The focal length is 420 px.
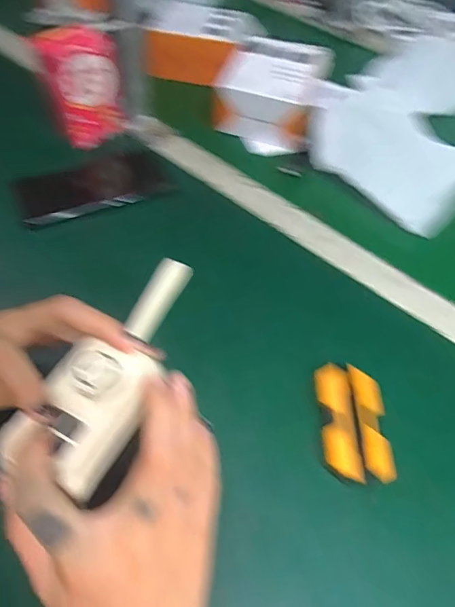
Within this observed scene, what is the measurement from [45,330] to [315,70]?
450 mm

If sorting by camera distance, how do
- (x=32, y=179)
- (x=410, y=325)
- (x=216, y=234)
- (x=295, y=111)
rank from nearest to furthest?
(x=410, y=325)
(x=216, y=234)
(x=295, y=111)
(x=32, y=179)

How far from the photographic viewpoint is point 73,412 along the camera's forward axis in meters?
0.216

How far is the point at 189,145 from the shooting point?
51.2 centimetres

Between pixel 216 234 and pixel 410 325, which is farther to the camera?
pixel 216 234

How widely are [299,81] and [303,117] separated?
0.050m

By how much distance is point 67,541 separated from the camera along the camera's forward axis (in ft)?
0.578

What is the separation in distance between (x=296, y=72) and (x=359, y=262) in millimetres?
256

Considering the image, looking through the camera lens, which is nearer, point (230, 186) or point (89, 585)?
point (89, 585)

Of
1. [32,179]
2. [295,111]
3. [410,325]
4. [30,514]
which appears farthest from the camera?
[32,179]

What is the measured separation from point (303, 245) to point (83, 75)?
29.3 centimetres

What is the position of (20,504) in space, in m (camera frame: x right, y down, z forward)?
(-0.084, 0.082, 0.170)

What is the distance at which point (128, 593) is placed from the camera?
180mm

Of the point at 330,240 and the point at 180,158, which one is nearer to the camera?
the point at 330,240

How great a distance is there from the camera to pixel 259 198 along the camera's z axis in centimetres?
45.0

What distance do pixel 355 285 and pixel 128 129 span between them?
332 mm

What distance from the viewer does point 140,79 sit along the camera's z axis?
1.713 feet

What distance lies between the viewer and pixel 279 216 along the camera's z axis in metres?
0.438

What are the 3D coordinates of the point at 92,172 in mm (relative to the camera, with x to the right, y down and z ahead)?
(-169, -165, 523)

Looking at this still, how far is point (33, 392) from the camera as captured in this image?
20.3cm

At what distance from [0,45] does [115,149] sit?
33.4 centimetres

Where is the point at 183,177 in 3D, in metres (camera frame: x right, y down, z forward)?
(-0.049, -0.140, 0.463)

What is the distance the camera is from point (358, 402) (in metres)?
0.304
